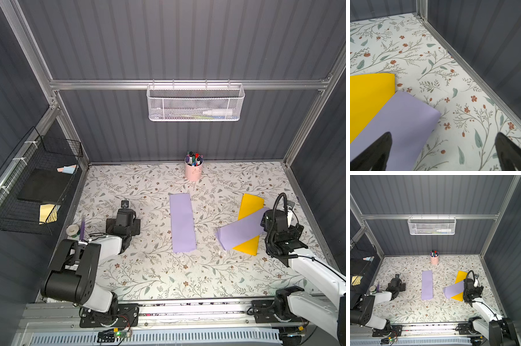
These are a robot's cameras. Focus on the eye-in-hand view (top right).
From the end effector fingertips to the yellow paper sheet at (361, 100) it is twenty centimetres.
